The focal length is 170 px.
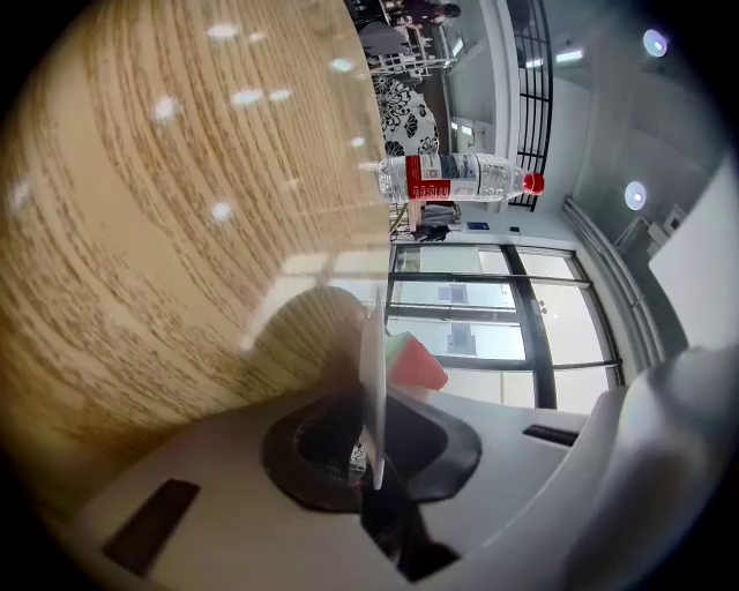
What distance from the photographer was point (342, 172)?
0.103 meters

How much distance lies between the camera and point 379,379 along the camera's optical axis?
0.278 ft

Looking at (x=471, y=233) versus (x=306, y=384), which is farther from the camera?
(x=471, y=233)

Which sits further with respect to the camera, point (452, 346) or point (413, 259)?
point (413, 259)

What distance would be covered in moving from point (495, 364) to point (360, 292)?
2.675m

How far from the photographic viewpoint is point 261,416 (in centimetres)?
5.7

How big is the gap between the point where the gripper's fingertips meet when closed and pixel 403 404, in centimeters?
3.9

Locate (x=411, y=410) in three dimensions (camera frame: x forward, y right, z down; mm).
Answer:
(67, 20, 51)

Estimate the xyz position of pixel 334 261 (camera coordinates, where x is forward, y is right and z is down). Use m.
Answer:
(0.102, -0.019, -0.020)

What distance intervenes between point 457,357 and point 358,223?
2559 mm

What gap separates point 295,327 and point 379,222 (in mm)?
173

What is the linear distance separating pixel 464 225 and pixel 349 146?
365.0cm

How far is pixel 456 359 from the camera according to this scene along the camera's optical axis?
7.045ft

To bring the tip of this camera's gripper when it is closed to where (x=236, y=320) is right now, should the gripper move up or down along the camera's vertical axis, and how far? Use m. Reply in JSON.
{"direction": "up", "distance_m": 0.046}

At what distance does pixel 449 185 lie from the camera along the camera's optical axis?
169 millimetres

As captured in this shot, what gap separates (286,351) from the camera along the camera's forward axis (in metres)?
0.066

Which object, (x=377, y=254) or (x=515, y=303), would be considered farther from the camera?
(x=515, y=303)

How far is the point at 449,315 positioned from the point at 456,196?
265.8 centimetres

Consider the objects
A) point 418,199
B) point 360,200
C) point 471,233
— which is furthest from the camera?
point 471,233

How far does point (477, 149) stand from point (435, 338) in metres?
4.843

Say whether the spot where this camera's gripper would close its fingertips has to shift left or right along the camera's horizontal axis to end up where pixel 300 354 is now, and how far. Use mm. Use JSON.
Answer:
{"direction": "left", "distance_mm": 38}

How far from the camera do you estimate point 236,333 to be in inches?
1.75

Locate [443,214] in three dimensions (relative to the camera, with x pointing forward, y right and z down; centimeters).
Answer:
(297.5, 147.9, -154.0)

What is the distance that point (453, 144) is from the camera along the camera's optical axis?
3.748 meters

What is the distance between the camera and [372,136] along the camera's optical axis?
0.533 ft

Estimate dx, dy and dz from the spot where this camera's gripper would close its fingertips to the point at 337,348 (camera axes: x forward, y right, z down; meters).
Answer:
(0.000, -0.027, -0.019)

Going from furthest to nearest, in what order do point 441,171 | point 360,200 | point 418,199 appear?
point 418,199
point 441,171
point 360,200
